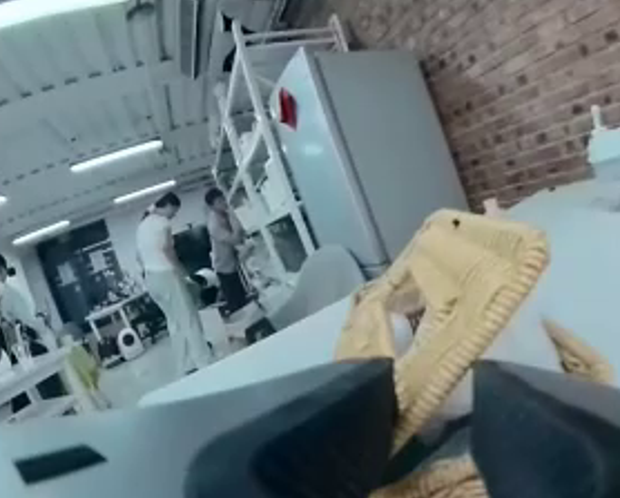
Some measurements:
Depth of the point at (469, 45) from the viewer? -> 42.4 in
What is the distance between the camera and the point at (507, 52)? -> 36.9 in
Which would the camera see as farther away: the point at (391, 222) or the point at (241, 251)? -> The point at (241, 251)
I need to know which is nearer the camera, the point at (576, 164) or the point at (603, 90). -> The point at (603, 90)
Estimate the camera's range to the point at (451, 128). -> 53.3 in
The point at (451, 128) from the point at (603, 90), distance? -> 28.5 in
